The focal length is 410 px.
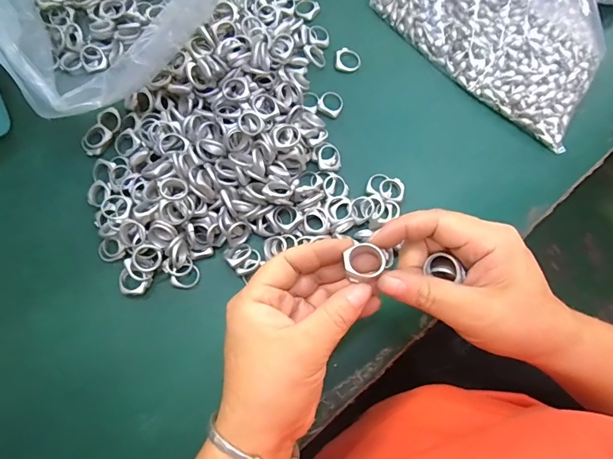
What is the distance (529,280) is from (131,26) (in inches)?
14.96

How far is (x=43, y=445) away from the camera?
300 millimetres

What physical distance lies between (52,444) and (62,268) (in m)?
0.13

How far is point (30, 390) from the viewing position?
30.9cm

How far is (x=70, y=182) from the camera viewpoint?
0.34 meters

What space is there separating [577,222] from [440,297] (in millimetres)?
1022

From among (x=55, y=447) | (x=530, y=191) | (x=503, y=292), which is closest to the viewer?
(x=503, y=292)

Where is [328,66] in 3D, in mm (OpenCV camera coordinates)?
(20, -151, 383)

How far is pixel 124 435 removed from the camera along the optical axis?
0.991ft

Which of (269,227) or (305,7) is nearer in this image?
(269,227)

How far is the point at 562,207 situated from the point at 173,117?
1.04 meters

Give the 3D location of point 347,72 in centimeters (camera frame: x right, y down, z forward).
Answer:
(3.8, -14.5, 38.3)

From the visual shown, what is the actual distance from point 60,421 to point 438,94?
40.9 cm

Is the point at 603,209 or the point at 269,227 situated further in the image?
the point at 603,209

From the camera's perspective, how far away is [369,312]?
0.25 metres

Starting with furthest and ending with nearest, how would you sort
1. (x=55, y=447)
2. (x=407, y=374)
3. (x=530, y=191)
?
(x=407, y=374) → (x=530, y=191) → (x=55, y=447)

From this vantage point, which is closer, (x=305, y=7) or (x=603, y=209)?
(x=305, y=7)

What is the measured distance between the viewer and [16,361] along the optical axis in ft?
1.03

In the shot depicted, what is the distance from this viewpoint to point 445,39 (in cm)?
37.7

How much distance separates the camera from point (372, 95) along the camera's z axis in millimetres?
378

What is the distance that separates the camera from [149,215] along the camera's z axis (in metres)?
0.32

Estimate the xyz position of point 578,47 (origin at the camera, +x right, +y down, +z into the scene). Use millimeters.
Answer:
(240, -160, 366)

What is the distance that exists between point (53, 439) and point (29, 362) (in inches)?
2.32
